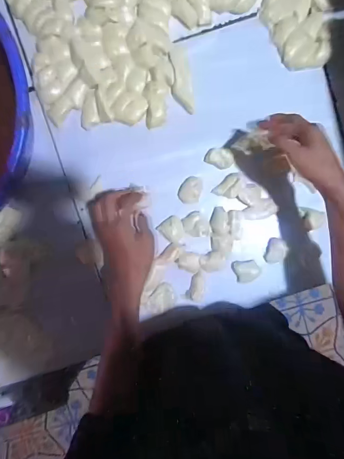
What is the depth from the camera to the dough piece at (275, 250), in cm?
54.1
